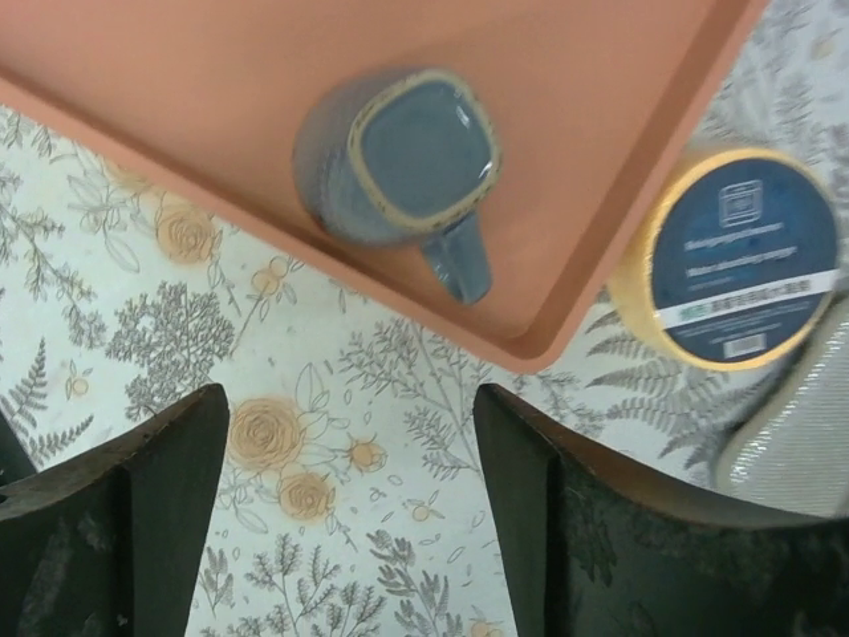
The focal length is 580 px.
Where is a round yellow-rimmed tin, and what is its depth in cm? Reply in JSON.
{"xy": [644, 295], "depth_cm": 26.2}
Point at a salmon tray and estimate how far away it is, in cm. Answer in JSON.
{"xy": [183, 80], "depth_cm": 23.5}
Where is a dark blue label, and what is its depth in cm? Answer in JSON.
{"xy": [743, 239], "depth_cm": 26.0}
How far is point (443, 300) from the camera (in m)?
0.270
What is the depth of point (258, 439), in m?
0.292
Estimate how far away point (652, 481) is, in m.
0.084
